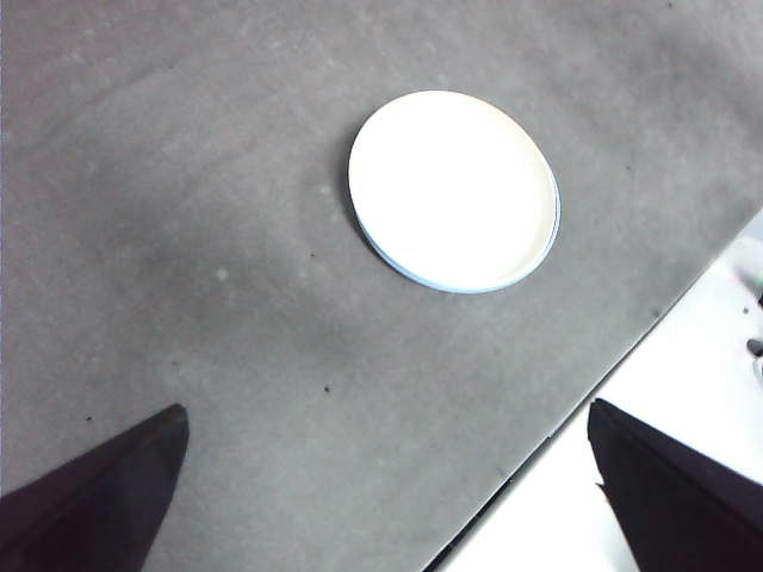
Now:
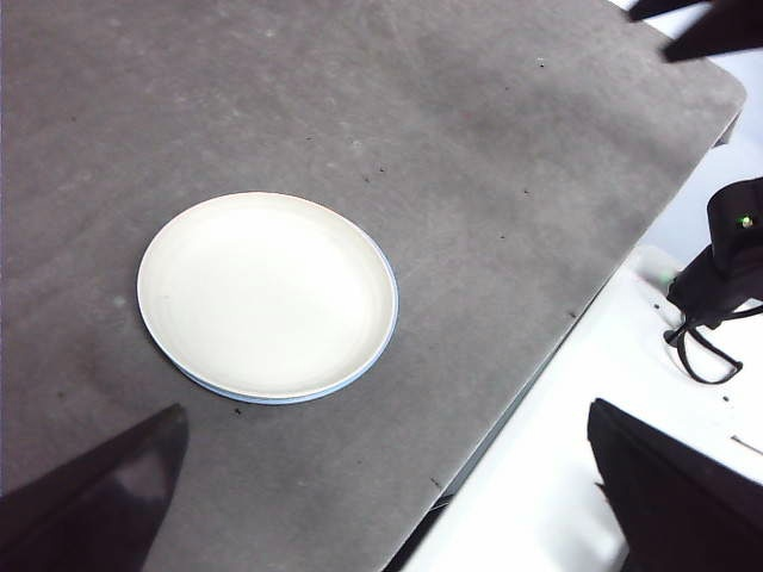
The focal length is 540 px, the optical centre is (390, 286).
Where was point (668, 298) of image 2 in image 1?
[759, 302]
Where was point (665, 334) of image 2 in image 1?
[750, 342]
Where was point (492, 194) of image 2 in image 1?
[591, 171]
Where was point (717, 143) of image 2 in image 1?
out of view
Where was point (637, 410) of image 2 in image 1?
[703, 419]
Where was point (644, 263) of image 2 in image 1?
[743, 260]
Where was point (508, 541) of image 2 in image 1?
[560, 531]
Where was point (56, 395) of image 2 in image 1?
[173, 362]
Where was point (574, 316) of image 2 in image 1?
[656, 315]
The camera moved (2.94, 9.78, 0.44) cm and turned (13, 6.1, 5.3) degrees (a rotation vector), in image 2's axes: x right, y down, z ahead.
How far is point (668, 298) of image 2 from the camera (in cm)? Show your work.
In image 1: (759, 302)
Lens distortion: small
Without the rotation = (759, 302) rotated by (-13, -6.1, -5.3) degrees = (693, 392)
Disparity in y = 392 - 298 = 94 px
Pixels from centre = 392 - 286 = 106 px
Depth = (focal length * move down - pixels from centre * move ahead) / disparity = (540 * 9.78 - 106 * 0.44) / 94 = (5281.2 - 46.64) / 94 = 5234.56 / 94 = 55.7 cm
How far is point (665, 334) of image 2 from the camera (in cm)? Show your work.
In image 1: (750, 342)
Lens distortion: small
Without the rotation = (750, 342) rotated by (-13, -6.1, -5.3) degrees = (694, 432)
Disparity in y = 432 - 334 = 98 px
Pixels from centre = 432 - 286 = 146 px
Depth = (focal length * move down - pixels from centre * move ahead) / disparity = (540 * 9.78 - 146 * 0.44) / 98 = (5281.2 - 64.24) / 98 = 5216.96 / 98 = 53.2 cm
